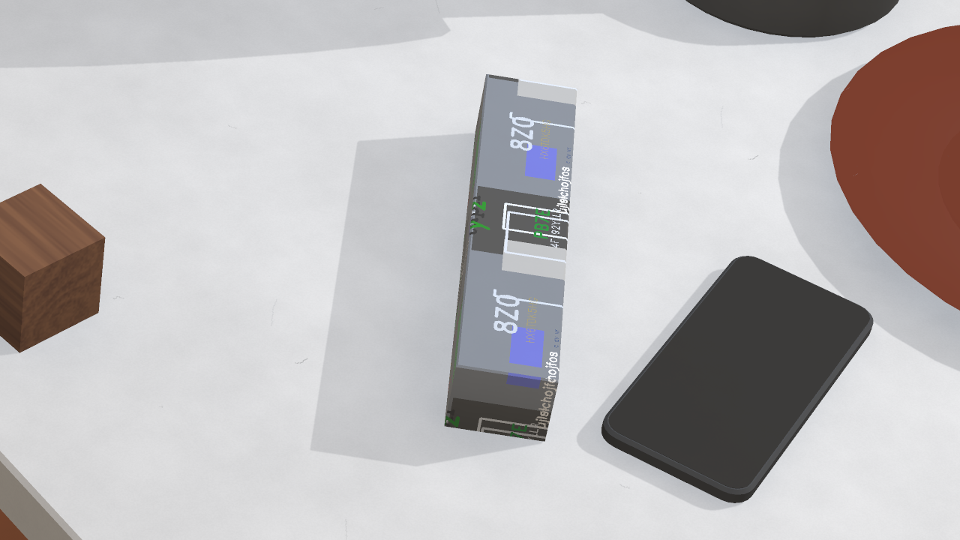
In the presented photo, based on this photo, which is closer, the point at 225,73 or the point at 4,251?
the point at 4,251

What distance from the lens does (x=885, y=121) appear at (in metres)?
1.443

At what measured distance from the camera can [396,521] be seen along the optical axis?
1208 mm

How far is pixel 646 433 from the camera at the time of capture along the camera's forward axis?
1257 mm

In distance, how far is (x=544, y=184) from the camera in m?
1.328

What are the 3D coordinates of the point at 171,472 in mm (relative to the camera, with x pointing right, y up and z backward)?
(-125, -82, -1209)

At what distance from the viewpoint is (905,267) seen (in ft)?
4.444

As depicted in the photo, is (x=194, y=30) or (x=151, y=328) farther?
(x=194, y=30)

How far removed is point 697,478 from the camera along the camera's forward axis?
1.243 m

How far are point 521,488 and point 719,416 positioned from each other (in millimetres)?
98

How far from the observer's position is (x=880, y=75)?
1.466 meters

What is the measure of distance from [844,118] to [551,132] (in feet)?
0.531

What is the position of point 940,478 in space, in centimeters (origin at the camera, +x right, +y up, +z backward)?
(19.7, -8.9, -127.5)

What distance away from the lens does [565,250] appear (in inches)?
51.05

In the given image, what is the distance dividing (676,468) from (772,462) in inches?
1.70

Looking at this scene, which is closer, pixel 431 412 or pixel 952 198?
pixel 431 412

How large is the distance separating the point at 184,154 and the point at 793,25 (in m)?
0.328

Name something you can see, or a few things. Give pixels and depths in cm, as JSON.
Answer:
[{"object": "phone", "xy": [738, 379], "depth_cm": 129.1}]
